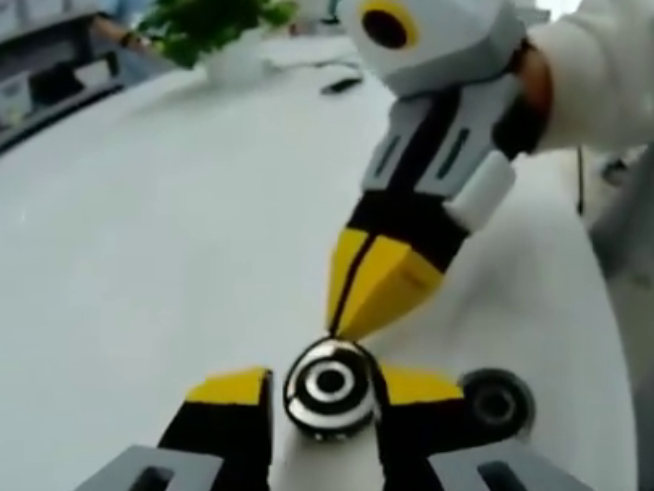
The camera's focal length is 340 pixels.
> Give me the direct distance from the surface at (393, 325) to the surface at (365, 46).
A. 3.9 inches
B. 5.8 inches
B
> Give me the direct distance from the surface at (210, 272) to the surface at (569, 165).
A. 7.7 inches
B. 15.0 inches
B
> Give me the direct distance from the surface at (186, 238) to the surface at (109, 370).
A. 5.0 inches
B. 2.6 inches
A
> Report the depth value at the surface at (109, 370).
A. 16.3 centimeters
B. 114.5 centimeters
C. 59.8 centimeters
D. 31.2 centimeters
A
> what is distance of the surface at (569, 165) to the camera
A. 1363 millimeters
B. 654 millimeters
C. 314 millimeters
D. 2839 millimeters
C
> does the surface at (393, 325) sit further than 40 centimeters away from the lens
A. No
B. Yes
A
